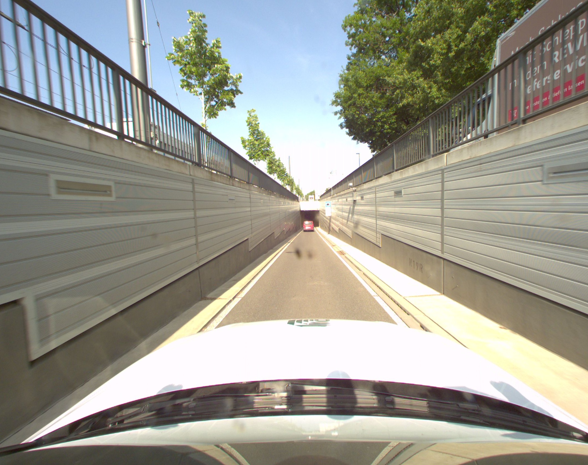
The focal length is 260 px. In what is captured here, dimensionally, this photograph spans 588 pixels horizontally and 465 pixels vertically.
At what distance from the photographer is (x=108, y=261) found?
297cm

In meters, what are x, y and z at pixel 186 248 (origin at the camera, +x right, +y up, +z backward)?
(-1.93, -0.29, -4.82)

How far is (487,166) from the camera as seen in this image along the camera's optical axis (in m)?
3.61

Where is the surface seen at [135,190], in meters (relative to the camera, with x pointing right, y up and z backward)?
(-2.04, 0.54, -3.43)

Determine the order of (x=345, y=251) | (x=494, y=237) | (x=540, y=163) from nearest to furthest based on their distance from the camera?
1. (x=540, y=163)
2. (x=494, y=237)
3. (x=345, y=251)

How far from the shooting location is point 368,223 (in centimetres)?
1127

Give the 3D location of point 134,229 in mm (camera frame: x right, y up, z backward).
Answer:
(-2027, 42, -3402)

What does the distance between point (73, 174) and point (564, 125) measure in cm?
492

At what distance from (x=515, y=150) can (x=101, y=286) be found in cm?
506

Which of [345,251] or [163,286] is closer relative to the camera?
[163,286]

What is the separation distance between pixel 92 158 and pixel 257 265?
7.23 meters

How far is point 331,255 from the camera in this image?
40.2 feet

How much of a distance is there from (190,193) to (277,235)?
13394 millimetres

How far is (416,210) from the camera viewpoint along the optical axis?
241 inches

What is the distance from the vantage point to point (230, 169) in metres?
8.33

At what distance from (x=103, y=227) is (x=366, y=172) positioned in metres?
11.3

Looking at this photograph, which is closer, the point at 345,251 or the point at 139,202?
the point at 139,202

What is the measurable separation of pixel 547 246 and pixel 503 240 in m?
0.65

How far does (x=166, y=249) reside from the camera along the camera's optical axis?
13.7 feet

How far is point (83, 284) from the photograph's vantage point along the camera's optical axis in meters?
2.65

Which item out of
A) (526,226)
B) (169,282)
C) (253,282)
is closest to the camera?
(526,226)

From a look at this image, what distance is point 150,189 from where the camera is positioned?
3772 millimetres

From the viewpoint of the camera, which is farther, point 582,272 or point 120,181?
point 120,181
